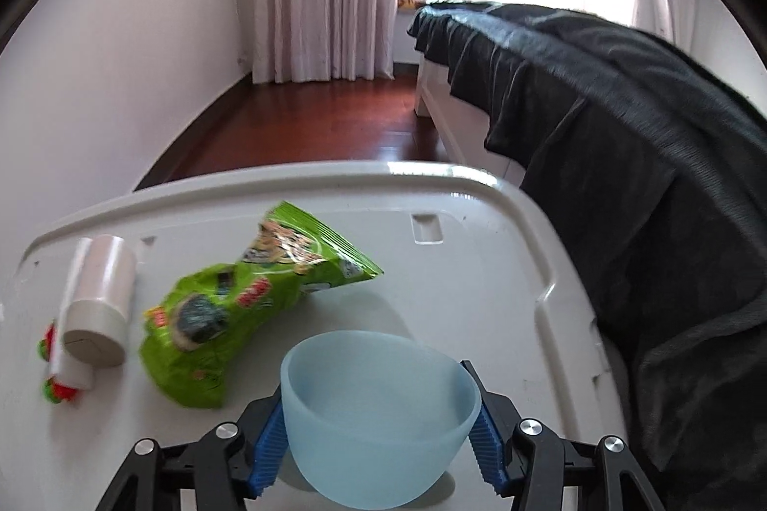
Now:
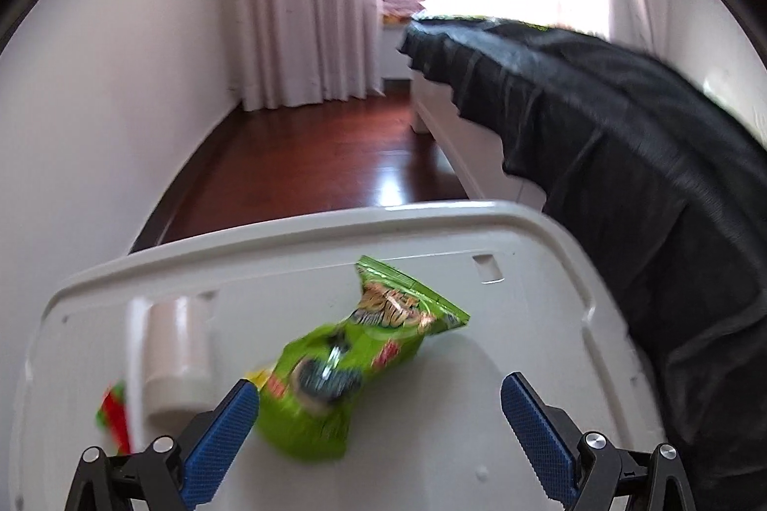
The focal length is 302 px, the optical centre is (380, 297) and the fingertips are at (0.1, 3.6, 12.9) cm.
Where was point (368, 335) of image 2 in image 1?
[252, 274]
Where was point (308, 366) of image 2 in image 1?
[192, 302]
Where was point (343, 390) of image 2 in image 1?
[207, 326]
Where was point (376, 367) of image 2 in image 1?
[243, 304]
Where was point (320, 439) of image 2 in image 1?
[192, 379]
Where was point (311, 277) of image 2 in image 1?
[240, 227]
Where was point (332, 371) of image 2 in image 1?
[209, 307]
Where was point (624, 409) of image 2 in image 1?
[576, 408]
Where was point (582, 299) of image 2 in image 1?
[542, 278]
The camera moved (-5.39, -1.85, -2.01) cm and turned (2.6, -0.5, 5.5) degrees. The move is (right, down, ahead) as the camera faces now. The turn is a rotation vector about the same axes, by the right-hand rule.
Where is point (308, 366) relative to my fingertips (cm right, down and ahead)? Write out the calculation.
Match in image 1: (192, 302)
Lens distortion: too large to triangulate
Estimated depth ≈ 14.6 cm
Right of the camera ≈ -3.6 cm
Down from the camera ≈ 3.5 cm
Offset = (right, down, depth) - fingertips = (-3.6, 3.5, 14.6) - (0.1, 3.6, 12.9) = (-3.7, -0.1, 1.7) cm
Between the fingers? no
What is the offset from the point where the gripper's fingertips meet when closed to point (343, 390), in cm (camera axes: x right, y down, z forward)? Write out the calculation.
Match in image 1: (207, 326)
Lens distortion: too large to triangulate
Estimated depth ≈ 13.5 cm
Right of the camera = (x - centre x) · depth / focal length = (343 - 380) · 13.5 / 302 = -1.7 cm
Down from the camera = (y - centre y) · depth / focal length = (390 - 297) · 13.5 / 302 = 4.2 cm
Offset = (right, down, depth) - fingertips = (-1.7, 4.2, 13.5) - (0.1, 3.6, 12.9) = (-1.8, 0.6, 0.6) cm
Between the fingers? yes
